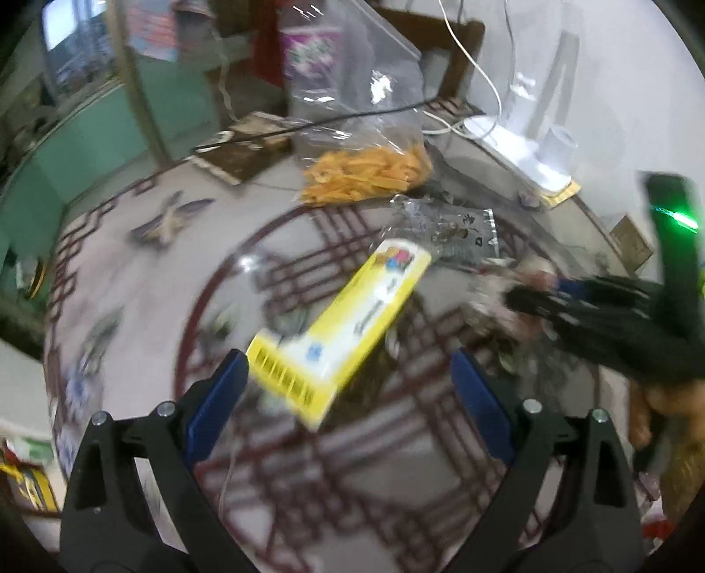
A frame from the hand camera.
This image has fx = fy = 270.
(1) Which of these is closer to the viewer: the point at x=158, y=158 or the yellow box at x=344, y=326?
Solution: The yellow box at x=344, y=326.
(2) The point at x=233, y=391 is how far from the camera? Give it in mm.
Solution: Roughly 93 mm.
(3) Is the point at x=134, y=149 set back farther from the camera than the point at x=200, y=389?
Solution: Yes.
